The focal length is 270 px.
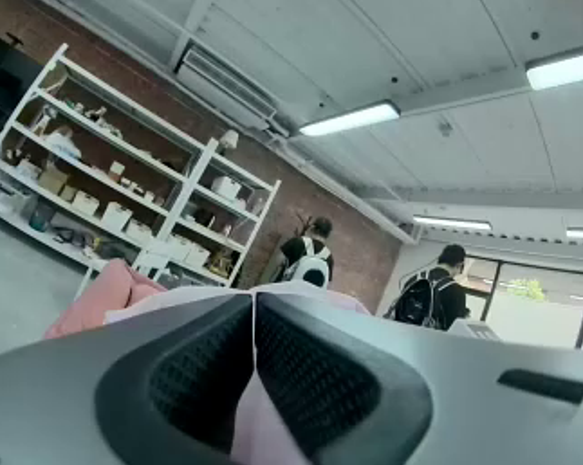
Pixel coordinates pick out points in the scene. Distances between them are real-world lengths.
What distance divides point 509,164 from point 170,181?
447.5 centimetres

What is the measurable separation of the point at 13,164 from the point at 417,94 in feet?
14.781

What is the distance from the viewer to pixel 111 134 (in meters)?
2.563

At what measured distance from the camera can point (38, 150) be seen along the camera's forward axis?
2.531m

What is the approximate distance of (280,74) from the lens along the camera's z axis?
9.683 feet

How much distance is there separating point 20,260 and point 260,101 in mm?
3356

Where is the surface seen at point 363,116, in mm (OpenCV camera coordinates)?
(727, -1099, 2470)

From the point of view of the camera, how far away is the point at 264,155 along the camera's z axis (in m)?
4.476

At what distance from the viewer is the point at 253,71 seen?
3.063 meters

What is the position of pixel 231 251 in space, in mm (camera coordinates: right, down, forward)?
(-846, 288, 3925)

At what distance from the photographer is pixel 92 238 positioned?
3019 mm

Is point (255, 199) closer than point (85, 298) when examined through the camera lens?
No

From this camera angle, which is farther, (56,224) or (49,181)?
(56,224)

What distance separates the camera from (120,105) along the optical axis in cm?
291.3

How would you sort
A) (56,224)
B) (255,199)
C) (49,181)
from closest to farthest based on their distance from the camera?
(49,181) < (56,224) < (255,199)

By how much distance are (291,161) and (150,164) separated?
92.75 inches

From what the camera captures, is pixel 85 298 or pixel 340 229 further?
pixel 340 229

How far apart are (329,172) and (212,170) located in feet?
7.837

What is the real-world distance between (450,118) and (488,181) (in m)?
1.454

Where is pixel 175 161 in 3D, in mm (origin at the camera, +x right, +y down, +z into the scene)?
(-1670, -992, 3628)

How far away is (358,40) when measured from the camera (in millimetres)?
2033

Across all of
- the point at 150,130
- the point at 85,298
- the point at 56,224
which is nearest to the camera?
the point at 85,298

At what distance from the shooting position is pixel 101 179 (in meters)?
2.621
